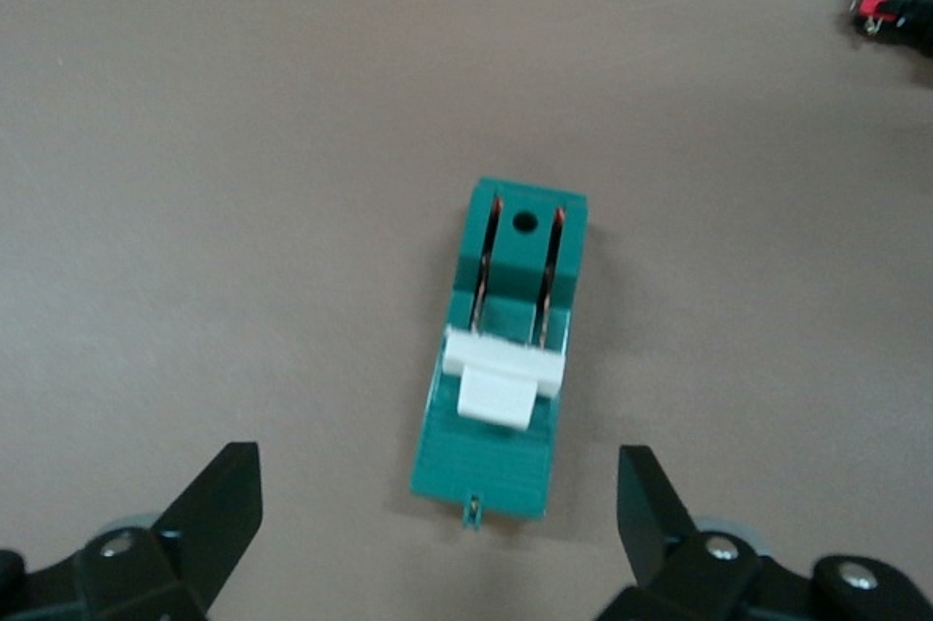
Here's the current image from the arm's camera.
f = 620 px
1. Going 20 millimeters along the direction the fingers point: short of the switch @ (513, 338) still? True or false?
true
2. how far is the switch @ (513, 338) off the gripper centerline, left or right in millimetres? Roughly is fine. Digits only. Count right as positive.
22
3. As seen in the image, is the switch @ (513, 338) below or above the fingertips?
above
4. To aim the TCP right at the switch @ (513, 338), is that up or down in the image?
up
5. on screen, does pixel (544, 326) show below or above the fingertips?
above
